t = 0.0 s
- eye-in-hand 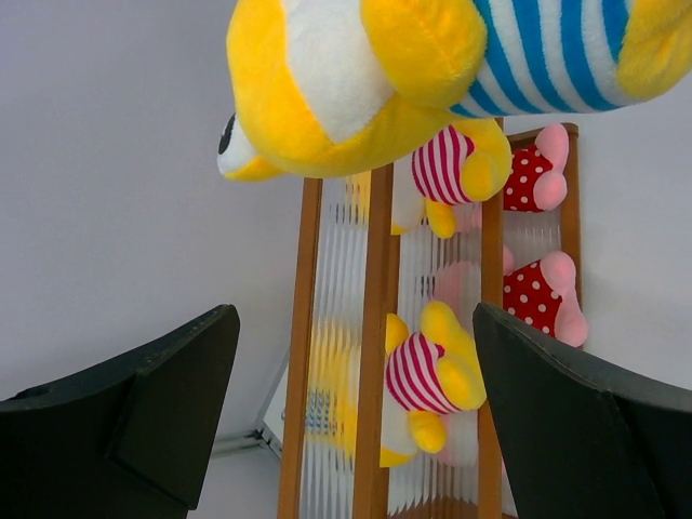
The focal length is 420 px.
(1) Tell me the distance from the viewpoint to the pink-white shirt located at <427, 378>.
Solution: 0.371 m.
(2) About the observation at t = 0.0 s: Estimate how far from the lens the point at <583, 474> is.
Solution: 0.076 m.
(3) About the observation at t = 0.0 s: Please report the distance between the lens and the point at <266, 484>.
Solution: 0.784 m.
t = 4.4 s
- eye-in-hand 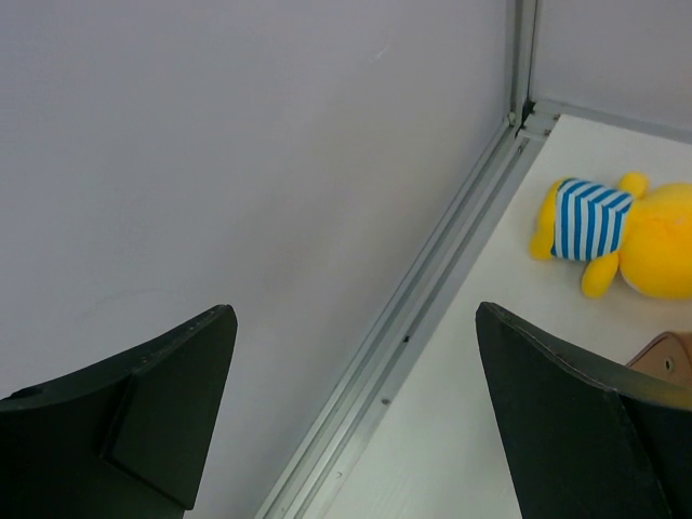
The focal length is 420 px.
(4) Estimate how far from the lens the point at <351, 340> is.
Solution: 0.493 m.
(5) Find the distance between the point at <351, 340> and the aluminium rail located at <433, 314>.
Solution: 0.100 m.
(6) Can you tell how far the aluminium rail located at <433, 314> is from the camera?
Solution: 0.498 m.
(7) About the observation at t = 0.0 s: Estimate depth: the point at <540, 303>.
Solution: 0.454 m.
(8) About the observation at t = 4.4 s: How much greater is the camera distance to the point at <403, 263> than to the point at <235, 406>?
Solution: 0.160 m.
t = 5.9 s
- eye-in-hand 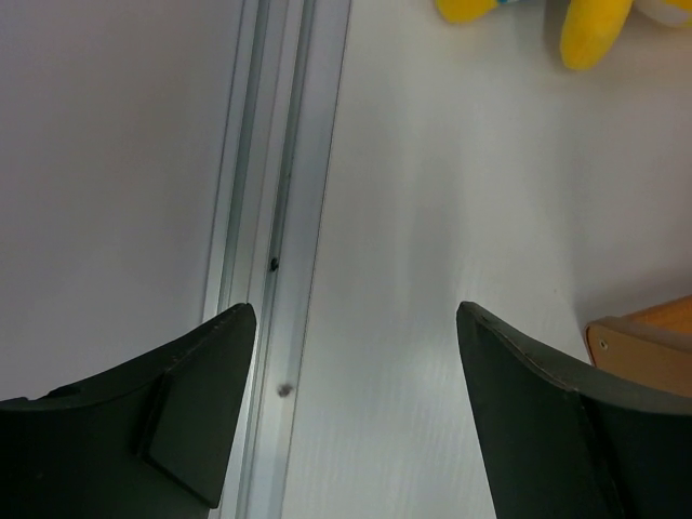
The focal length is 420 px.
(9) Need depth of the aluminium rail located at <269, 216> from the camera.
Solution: 0.257 m.
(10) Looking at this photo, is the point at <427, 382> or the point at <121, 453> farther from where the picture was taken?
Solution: The point at <427, 382>.
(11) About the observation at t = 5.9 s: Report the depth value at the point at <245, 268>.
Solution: 0.260 m.
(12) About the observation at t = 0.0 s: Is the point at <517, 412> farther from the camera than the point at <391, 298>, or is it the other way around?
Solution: The point at <391, 298>.
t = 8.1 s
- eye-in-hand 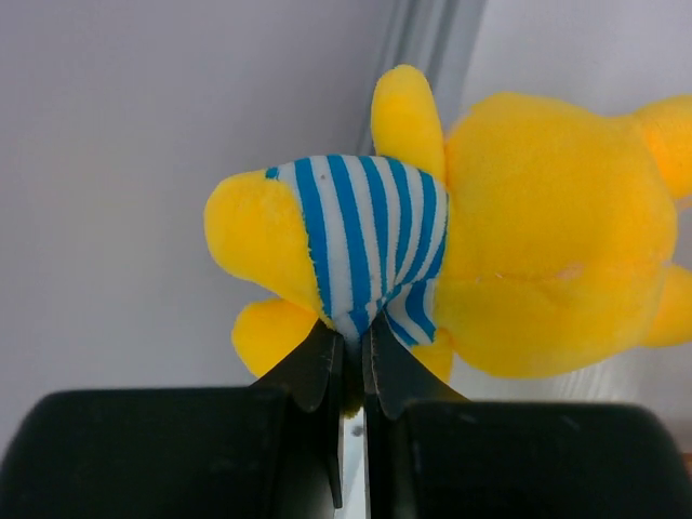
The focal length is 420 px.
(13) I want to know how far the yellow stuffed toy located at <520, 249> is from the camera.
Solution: 0.135 m.
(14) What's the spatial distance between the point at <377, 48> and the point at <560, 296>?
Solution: 0.244 m.
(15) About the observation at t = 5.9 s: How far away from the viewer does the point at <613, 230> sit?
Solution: 0.225 m.
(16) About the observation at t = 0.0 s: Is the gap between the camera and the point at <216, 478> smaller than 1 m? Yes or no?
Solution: Yes.
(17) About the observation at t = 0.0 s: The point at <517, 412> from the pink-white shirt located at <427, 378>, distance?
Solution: 0.273 m.
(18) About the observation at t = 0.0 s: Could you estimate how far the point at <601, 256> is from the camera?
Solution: 0.495 m.
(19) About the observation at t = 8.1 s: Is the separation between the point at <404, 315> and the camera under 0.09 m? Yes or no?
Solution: No.
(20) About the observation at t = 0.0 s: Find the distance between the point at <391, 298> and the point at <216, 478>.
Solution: 0.521 m.
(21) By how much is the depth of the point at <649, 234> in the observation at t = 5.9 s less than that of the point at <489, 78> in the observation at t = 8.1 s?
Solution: 0.047 m.
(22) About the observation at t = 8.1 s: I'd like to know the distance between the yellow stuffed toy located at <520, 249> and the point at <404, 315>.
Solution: 0.043 m.
